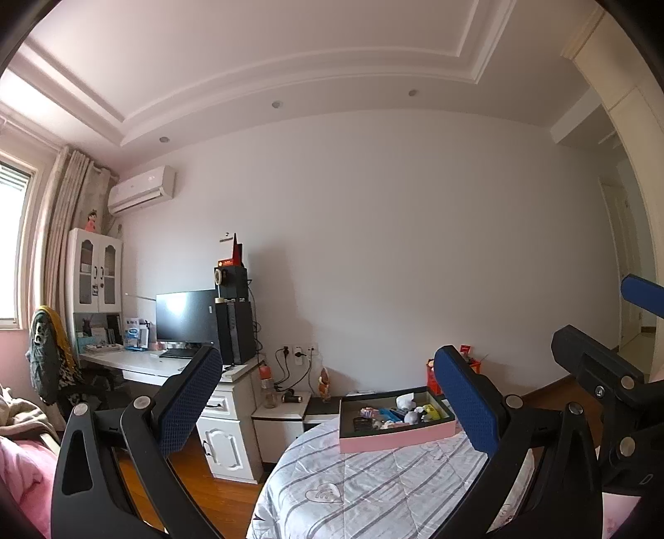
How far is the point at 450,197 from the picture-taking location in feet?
5.394

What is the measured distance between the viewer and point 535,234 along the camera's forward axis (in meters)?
1.550

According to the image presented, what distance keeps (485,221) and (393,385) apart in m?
1.350

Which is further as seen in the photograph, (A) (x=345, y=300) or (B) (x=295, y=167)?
(B) (x=295, y=167)

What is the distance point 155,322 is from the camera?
1739 mm

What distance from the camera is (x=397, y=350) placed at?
61.30 inches

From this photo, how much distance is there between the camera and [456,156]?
1676 millimetres

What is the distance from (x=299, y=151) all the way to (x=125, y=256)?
1823 mm

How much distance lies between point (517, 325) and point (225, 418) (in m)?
2.024

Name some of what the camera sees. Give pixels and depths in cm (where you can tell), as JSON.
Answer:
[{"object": "white desk", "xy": [137, 363], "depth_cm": 122.5}, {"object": "shallow pink box", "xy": [399, 440], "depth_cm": 46.5}, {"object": "monitor", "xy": [187, 317], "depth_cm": 153.8}, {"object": "striped quilt", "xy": [374, 494]}]

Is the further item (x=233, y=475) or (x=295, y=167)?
(x=295, y=167)

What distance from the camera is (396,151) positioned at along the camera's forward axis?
171.6cm

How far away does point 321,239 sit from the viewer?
1.683 metres

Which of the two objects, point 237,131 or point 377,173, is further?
point 237,131

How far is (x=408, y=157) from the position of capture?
1703 mm

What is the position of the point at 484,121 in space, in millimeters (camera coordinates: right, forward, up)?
(1452, 1689, 1375)

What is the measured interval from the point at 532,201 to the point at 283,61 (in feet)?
7.243

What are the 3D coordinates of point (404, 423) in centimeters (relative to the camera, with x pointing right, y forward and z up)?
(19.5, 53.0, -37.2)
